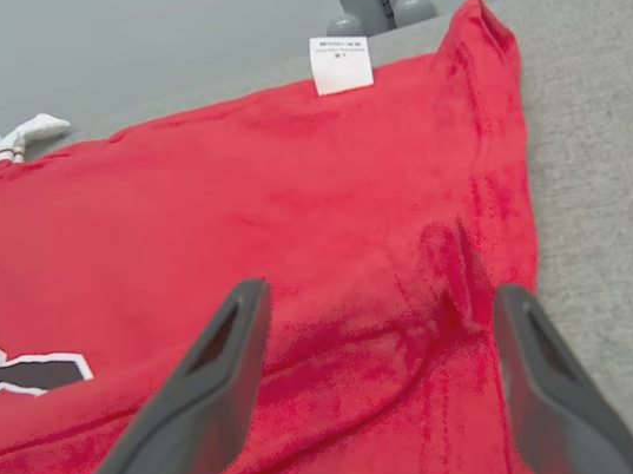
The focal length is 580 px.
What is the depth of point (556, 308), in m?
0.15
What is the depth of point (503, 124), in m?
0.19
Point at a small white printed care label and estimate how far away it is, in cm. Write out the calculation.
Pixel: (337, 53)
Opposite edges: (311, 68), (369, 58)
Size in the image = sqrt((369 - 311)^2 + (68 - 58)^2) = 59 px
Real size: about 2.5 cm
Distance from the camera = focal length * real size / size in the image = 580 * 2.5 / 59 = 24.6 cm
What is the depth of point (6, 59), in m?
0.64
